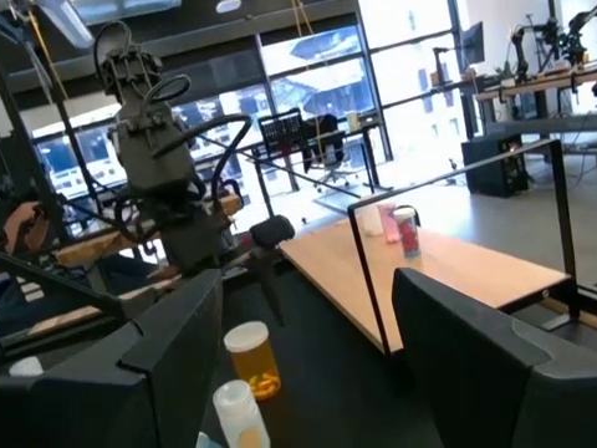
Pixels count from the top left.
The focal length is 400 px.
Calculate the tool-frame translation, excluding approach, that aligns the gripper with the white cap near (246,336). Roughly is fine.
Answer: Left: 43 mm / down: 193 mm.
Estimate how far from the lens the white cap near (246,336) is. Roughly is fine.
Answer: 400 mm.
